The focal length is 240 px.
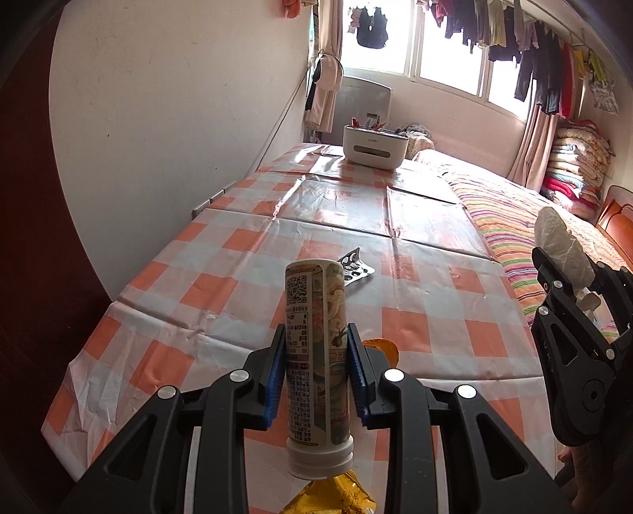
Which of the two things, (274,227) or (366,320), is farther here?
(274,227)

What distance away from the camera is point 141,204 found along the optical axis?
1.426 feet

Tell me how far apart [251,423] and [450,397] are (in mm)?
65

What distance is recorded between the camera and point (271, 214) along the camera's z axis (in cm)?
41.6

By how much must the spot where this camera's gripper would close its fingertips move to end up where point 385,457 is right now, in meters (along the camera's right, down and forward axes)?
(0.054, 0.112, 0.011)

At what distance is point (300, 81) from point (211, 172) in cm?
95.2

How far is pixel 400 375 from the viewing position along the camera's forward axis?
0.073 m

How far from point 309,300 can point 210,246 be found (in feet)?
0.921

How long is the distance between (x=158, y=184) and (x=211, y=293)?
40.6 cm

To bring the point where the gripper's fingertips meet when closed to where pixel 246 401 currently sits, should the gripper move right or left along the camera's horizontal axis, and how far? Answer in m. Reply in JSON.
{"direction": "left", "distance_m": 0.022}

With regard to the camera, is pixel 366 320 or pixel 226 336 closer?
pixel 226 336

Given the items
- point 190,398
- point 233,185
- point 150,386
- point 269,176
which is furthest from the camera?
point 233,185

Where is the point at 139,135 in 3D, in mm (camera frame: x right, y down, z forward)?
(-381, -286, 359)

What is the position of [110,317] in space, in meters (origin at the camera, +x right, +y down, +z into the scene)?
(-0.246, 0.059, 0.209)

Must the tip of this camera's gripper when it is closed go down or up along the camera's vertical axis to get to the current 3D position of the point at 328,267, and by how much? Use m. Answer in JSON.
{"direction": "up", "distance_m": 0.035}

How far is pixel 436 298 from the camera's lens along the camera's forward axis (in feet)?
0.932

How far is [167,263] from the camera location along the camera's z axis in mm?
295

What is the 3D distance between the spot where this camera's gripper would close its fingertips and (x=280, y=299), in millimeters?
140

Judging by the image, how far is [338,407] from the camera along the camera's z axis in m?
0.088

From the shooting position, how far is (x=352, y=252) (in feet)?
1.018

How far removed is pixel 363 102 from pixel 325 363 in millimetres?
2133

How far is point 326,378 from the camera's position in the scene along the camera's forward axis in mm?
90

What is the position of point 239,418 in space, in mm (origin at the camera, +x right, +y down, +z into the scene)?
(-24, 46, 62)

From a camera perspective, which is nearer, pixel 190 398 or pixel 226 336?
pixel 190 398

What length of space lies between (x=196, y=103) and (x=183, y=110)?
0.057 m

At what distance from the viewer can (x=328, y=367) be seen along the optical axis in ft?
0.301

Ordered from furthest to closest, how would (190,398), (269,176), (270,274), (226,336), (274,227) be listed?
(269,176) → (274,227) → (270,274) → (226,336) → (190,398)
